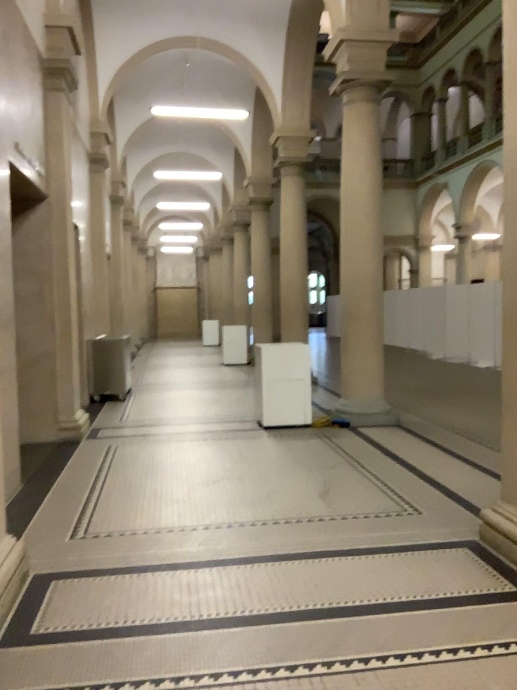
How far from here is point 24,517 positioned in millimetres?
4470

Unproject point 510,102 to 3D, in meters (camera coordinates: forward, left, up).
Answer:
(3.62, -1.43, 1.38)

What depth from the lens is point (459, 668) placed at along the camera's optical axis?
2592 mm

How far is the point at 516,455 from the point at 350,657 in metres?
1.65

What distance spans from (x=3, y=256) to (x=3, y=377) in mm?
639

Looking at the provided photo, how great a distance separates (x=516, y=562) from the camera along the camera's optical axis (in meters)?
3.49

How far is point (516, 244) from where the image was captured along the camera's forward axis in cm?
358

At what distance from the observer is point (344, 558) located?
3688mm

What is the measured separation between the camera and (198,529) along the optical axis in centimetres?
425

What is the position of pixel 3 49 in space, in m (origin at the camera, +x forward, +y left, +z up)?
(3.65, 1.46, 1.69)

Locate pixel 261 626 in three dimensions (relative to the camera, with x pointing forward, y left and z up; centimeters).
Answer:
(294, -1, -130)

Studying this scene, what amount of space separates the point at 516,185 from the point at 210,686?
299 cm

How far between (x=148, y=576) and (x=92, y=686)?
3.36 feet

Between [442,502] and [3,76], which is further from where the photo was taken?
[442,502]

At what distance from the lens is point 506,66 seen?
11.8 ft

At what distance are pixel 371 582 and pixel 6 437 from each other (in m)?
2.12

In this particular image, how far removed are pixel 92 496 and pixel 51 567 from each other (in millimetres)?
1252

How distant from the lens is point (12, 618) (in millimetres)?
3068

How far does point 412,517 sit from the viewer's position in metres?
4.34
